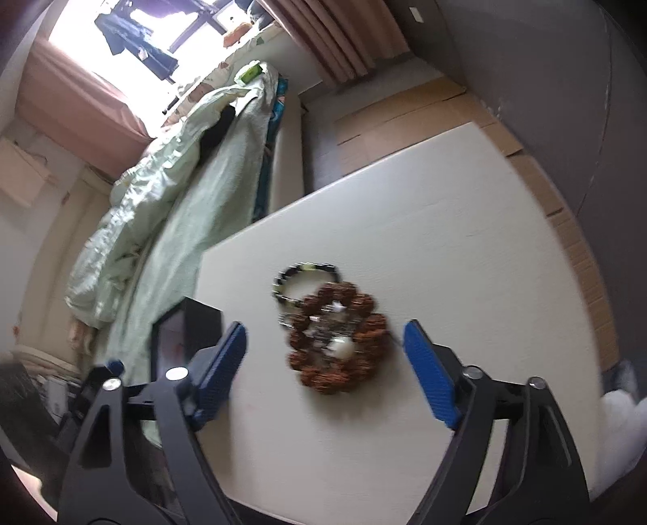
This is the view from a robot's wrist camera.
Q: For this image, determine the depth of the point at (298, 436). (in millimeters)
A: About 174 mm.
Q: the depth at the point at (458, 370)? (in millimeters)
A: About 70 mm.
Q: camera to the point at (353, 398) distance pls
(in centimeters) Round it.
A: About 17 cm.
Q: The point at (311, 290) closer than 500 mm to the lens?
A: Yep.
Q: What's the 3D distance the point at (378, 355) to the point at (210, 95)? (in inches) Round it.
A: About 37 in.
